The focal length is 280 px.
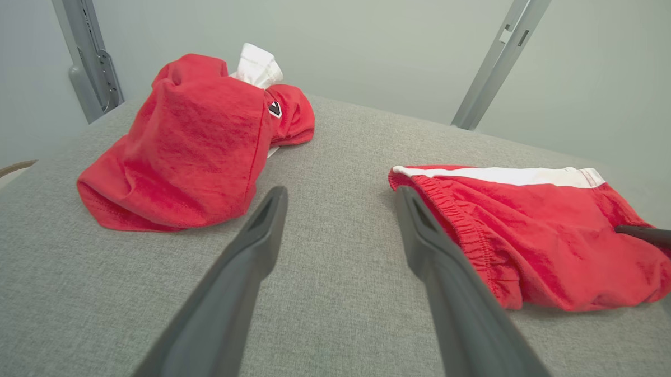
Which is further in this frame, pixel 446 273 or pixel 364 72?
pixel 364 72

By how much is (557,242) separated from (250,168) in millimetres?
247

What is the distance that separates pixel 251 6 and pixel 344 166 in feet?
1.76

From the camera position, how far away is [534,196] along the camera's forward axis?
27.2 centimetres

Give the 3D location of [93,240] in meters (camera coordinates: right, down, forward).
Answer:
(-0.181, 0.039, 0.196)

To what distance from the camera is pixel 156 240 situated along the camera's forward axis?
0.668ft

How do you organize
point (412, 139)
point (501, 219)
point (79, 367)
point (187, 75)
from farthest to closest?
point (412, 139) > point (501, 219) > point (187, 75) > point (79, 367)

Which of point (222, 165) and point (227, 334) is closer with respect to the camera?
point (227, 334)

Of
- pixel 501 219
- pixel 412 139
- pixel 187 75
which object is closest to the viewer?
pixel 187 75

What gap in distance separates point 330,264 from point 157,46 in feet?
2.57

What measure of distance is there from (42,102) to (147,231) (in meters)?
0.63

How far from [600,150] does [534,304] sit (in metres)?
0.81

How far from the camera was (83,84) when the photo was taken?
2.012ft

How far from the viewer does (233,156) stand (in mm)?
199

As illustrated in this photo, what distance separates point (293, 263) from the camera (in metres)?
0.21

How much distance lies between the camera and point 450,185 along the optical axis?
24.5 centimetres

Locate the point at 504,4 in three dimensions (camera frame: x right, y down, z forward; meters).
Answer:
(0.362, -0.394, 0.559)

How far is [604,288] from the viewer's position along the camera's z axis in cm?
20.6

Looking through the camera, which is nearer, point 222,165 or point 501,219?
point 222,165

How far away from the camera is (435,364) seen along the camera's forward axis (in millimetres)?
181

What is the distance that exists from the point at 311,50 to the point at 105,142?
51.2 centimetres

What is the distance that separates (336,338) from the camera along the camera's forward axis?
0.18 m

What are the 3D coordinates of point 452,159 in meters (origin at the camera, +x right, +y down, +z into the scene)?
(0.152, -0.039, 0.354)
